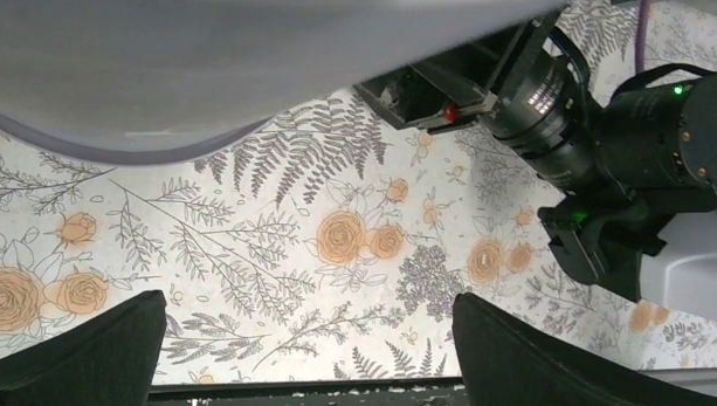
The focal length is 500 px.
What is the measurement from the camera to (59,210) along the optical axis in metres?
0.27

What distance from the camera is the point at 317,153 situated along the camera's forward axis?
0.35 metres

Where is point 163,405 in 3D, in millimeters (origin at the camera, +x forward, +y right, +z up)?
(317, -131, -135)

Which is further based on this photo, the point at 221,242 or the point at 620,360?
the point at 620,360

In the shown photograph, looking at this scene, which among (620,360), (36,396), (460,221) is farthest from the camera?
(620,360)

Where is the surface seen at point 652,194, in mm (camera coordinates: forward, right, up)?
(305, 169, 4)

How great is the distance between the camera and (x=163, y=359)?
31.3 cm

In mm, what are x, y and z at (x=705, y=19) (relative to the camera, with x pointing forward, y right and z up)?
(535, 341, 180)

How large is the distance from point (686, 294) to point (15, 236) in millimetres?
392

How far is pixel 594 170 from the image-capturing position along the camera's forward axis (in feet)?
1.09

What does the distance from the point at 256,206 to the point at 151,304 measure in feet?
0.65

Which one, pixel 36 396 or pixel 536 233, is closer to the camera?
pixel 36 396

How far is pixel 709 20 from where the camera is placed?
1.766 ft

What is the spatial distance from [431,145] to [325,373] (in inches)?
7.60

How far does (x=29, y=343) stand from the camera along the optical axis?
27.2 centimetres

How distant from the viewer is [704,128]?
27.1cm

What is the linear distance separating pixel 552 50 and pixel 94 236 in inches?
14.23

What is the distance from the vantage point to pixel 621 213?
32.5cm

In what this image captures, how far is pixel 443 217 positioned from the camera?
412 mm

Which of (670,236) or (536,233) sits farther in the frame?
(536,233)

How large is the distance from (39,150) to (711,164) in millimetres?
356

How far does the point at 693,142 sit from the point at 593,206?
0.272ft

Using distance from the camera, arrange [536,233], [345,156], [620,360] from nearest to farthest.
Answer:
1. [345,156]
2. [536,233]
3. [620,360]
